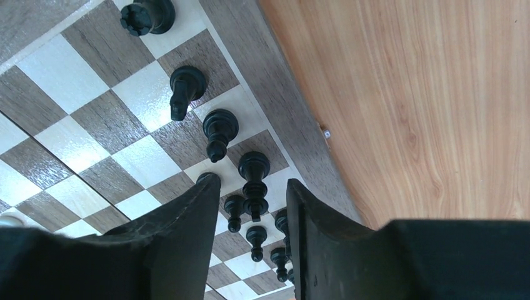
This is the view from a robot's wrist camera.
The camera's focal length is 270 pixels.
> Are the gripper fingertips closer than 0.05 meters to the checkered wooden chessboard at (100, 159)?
no
